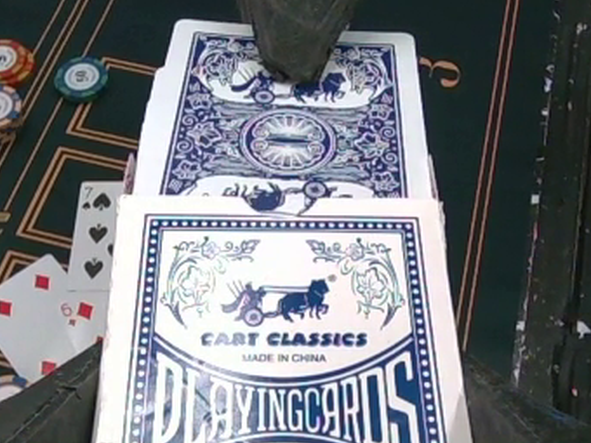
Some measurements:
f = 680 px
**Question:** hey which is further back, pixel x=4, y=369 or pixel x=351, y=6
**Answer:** Pixel x=4, y=369 is deeper.

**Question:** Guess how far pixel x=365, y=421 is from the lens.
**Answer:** Its depth is about 0.10m.

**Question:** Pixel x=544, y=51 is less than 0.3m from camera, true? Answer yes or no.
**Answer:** No.

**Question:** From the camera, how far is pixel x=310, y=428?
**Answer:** Approximately 0.11m.

